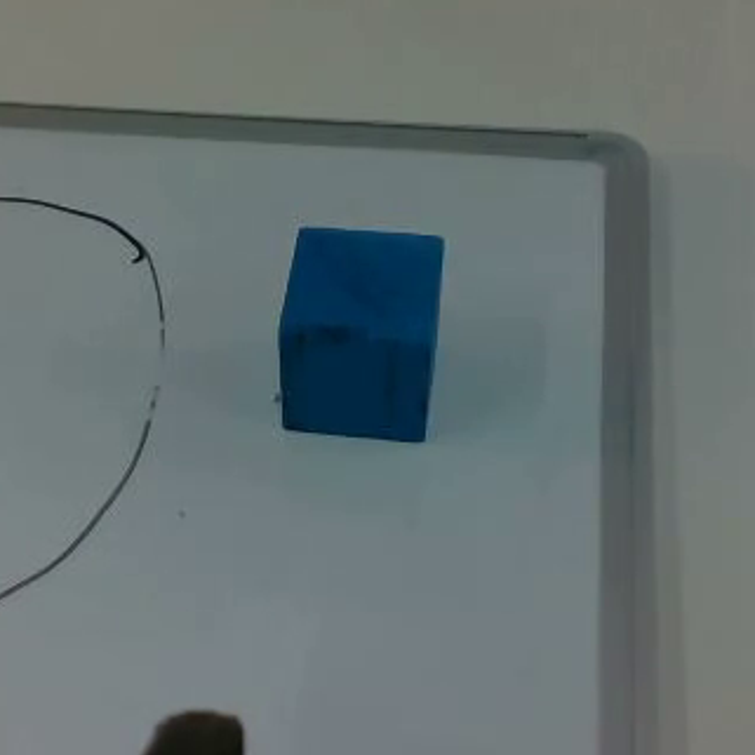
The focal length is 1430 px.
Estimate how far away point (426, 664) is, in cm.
42.1
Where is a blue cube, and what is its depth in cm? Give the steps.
Location: (361, 330)
Edge pixels: (348, 437), (368, 231)
Span in the image = √((368 - 348)² + (437 - 231)²) = 207 px
True span ≈ 6.8 cm
Depth = focal length × true span / span in the image = 1430 × 6.8 / 207 = 47.0 cm
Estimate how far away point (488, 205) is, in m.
0.55
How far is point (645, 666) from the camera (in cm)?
41.9
